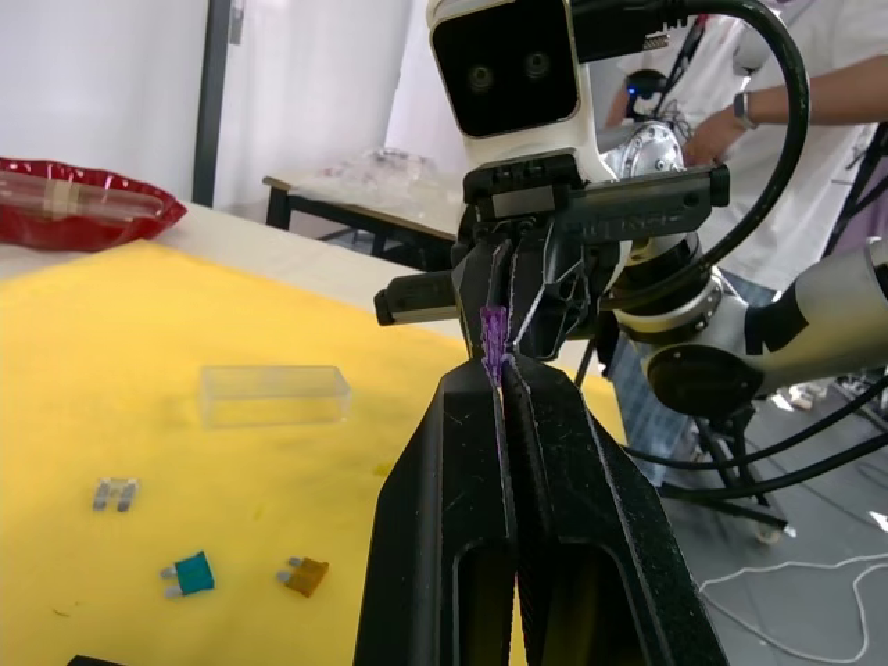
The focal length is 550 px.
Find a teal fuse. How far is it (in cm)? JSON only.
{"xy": [192, 572], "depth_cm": 23.8}
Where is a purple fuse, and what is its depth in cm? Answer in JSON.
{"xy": [494, 329], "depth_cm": 10.1}
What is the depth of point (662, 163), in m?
0.267
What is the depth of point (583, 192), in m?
0.166
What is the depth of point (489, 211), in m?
0.175
